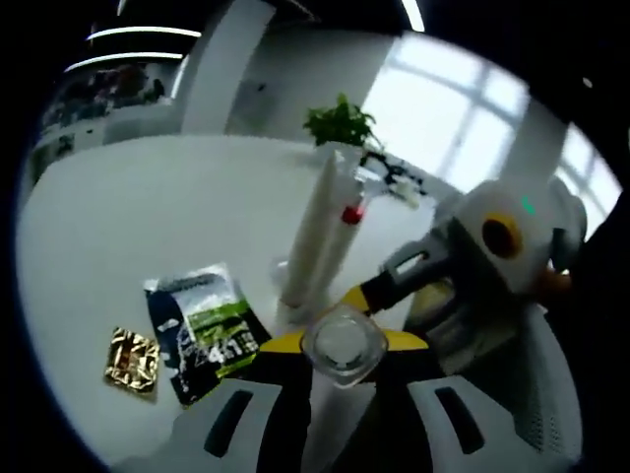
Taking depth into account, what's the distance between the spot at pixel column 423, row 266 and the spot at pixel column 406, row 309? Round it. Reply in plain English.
Estimated: 0.2 meters.
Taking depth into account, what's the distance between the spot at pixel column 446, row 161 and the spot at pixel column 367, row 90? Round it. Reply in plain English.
Estimated: 1.2 meters.
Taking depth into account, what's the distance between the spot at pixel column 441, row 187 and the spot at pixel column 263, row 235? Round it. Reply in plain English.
Estimated: 2.1 meters.
